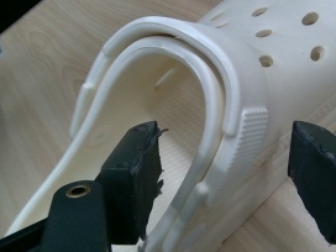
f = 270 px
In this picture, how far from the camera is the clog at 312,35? around 0.122 m
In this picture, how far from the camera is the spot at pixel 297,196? around 0.145 m
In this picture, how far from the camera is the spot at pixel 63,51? around 0.303 m
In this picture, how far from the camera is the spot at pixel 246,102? around 0.098 m
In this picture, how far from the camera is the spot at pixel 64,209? around 0.064 m
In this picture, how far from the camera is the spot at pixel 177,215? around 0.092 m
